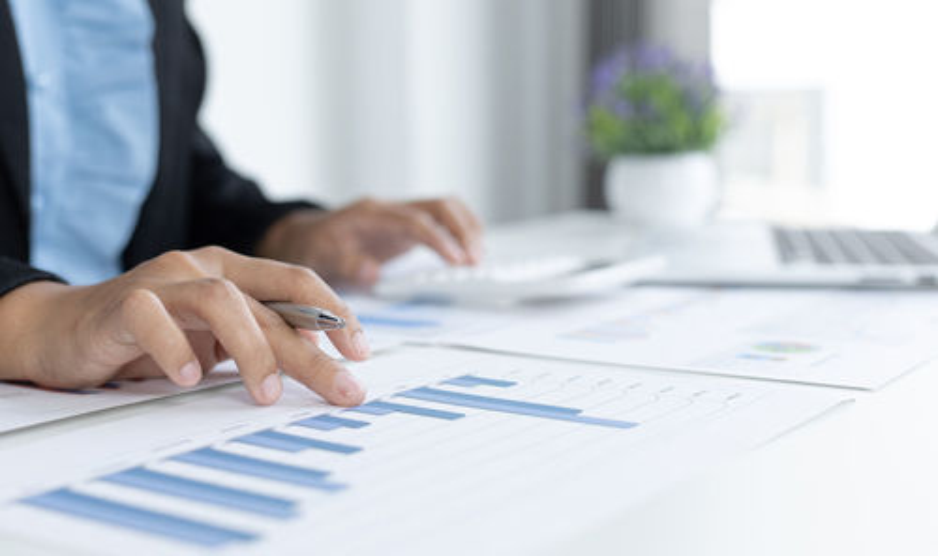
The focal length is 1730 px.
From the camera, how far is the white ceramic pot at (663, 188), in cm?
Maybe 158.2 centimetres.

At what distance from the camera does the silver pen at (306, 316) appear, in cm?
Roughly 85.0 centimetres from the viewpoint.

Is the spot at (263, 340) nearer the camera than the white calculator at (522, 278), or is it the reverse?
The spot at (263, 340), I think.

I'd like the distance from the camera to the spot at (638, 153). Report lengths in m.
About 1.633 metres.

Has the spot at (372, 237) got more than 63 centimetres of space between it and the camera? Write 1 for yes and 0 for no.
1

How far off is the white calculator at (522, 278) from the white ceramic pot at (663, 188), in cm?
53.1 centimetres

